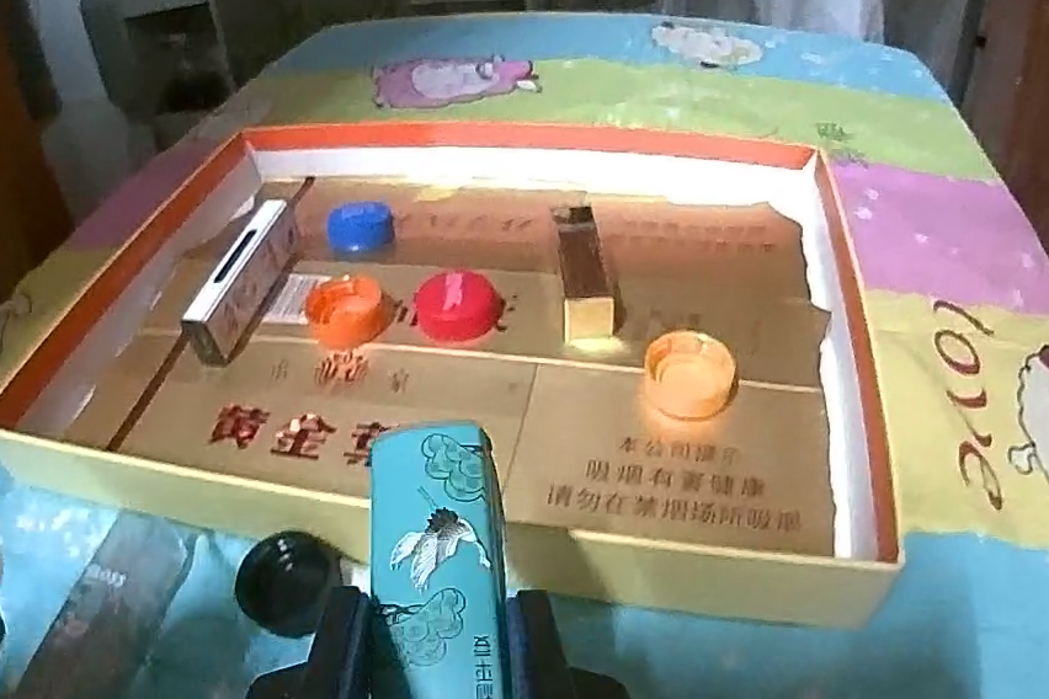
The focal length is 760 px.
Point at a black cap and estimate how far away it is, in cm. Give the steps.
Position in the image: (289, 572)
Edges: (262, 625), (311, 536)
Size in the image = √((311 − 262)² + (625 − 536)²) = 102 px
Real size ≈ 2.9 cm
Distance = focal length × real size / size in the image = 760 × 2.9 / 102 = 21.6 cm
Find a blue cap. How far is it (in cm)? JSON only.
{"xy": [358, 228], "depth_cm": 32.6}
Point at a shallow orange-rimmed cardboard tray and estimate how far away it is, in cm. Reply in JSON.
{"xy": [755, 512], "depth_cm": 21.3}
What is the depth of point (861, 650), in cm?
17.8
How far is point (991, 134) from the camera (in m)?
0.864
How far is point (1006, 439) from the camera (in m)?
0.219
